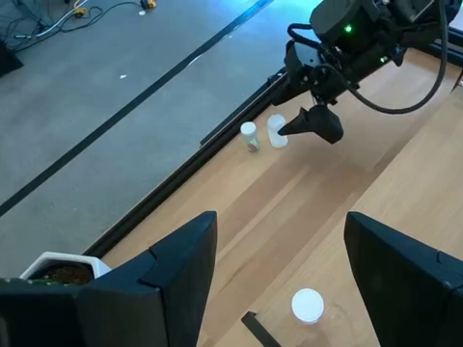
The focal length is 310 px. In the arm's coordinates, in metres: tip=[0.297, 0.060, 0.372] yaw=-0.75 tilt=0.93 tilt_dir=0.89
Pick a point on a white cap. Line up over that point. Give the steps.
White cap: at (308, 302)
Where the gripper would land: (285, 325)
Gap right in the picture ≈ 0.019 m
Gap up in the picture ≈ 0.010 m
Picture right, in the arm's axes = (cos(yaw), sin(yaw)) = (cos(-0.75), sin(-0.75)) = (0.732, -0.682)
Picture up, in the arm's axes = (-sin(yaw), cos(yaw)) = (0.682, 0.732)
Move = gap right × picture right + gap up × picture up = 0.019 × (0.732, -0.682) + 0.010 × (0.682, 0.732) = (0.021, -0.006) m
Target = tip + move = (0.297, 0.060) + (0.021, -0.006) = (0.318, 0.054) m
Length of the move = √(0.021² + (-0.006)²) = 0.022 m
Already lined up (within 0.02 m)? 0.022 ≥ 0.02, so no
